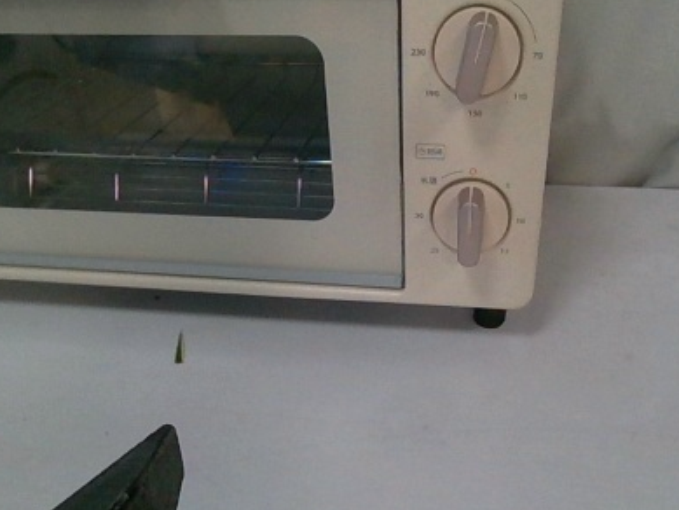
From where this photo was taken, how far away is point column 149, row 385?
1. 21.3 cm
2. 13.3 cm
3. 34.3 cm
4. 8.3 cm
3

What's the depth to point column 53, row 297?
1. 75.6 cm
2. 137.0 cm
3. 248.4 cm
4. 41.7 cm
4

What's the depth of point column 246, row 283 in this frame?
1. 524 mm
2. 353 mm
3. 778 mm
2

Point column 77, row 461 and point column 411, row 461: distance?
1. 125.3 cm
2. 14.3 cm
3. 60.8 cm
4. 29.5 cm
2

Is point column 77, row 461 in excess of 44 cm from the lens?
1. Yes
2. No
2

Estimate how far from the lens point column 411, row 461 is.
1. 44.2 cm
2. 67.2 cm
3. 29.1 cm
3

